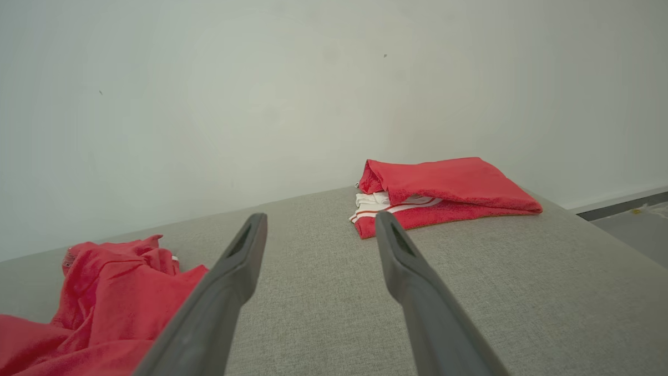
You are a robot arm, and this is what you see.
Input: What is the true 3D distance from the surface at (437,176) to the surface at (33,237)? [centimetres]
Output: Estimated: 91.5 cm.
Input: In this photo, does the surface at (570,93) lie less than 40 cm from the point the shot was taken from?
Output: Nope
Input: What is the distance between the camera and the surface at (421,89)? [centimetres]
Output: It's roughly 59.5 cm from the lens.
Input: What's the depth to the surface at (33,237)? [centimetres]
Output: Somewhere near 60.7 cm.
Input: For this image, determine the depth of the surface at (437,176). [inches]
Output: Roughly 14.3 in from the viewpoint.
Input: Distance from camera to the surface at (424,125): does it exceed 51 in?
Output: Nope
